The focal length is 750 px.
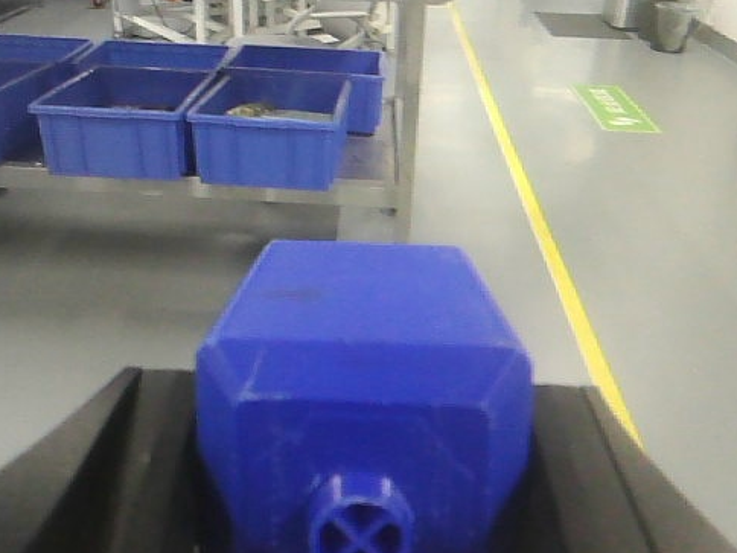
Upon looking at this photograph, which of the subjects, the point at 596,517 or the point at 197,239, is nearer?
the point at 596,517

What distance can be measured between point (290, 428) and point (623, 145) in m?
3.453

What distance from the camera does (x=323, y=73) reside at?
2.078 meters

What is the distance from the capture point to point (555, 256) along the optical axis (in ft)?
7.802

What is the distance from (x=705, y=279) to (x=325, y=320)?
2410mm

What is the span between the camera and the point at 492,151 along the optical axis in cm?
317.1

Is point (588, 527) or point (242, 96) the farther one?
point (242, 96)

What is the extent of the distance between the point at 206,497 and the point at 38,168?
190.7 cm

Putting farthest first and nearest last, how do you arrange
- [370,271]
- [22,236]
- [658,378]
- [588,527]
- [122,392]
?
[22,236] > [658,378] > [370,271] > [122,392] > [588,527]

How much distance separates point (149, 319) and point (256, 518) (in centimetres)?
191.5

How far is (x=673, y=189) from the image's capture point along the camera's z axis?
2892 mm

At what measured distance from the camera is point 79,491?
0.083 metres

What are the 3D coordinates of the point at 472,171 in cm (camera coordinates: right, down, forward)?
(40.9, -41.5, 297.2)

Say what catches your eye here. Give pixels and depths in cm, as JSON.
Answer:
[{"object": "squatter blue block", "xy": [361, 378], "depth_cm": 9.1}]

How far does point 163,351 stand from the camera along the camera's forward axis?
180.4 centimetres

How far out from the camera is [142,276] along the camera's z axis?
211.5 cm

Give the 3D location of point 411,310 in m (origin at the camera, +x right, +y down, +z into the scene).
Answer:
(0.006, 0.005, 0.107)

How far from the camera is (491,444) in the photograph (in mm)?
89
